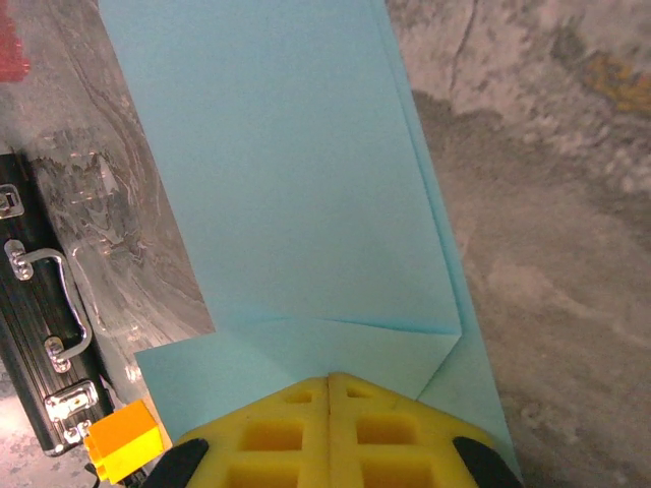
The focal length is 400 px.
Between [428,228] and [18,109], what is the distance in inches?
14.41

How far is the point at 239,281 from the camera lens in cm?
11.5

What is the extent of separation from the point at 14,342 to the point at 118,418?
5.65 inches

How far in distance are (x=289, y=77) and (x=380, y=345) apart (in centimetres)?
5.4

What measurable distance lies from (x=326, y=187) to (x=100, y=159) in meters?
0.151

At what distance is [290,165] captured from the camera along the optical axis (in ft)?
0.265

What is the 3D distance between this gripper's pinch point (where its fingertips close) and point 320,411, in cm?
2.1

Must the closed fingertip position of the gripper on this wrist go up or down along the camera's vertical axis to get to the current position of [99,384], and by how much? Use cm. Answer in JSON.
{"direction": "down", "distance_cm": 10.5}

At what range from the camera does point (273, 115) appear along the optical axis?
8.0 centimetres

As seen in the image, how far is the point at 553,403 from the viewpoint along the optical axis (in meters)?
0.055

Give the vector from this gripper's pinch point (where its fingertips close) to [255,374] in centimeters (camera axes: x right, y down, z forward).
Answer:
(-2.2, 0.4, 2.6)

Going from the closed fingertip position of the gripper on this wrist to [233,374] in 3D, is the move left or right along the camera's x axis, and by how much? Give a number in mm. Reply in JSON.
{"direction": "left", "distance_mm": 31}

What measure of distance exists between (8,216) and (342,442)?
1.272 ft

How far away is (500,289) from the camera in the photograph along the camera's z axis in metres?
0.055

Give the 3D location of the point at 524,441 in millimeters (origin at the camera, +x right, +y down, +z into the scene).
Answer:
(30, 30, 60)

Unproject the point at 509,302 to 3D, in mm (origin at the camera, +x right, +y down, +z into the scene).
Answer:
(25, 8, 55)

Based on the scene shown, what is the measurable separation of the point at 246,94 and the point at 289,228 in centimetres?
3.0

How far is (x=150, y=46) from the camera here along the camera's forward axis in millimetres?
110

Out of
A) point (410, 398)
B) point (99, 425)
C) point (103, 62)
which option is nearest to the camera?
point (410, 398)

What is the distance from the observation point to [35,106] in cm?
25.5

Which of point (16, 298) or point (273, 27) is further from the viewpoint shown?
point (16, 298)

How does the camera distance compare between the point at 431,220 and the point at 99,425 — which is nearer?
the point at 431,220

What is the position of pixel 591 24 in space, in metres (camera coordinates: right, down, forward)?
(0.026, -0.022, 0.039)

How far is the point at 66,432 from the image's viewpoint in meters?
0.377

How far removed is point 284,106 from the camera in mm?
77

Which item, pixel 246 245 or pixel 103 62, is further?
pixel 103 62

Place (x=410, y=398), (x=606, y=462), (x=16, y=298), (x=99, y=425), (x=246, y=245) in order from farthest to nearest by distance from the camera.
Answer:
(x=16, y=298)
(x=99, y=425)
(x=246, y=245)
(x=410, y=398)
(x=606, y=462)
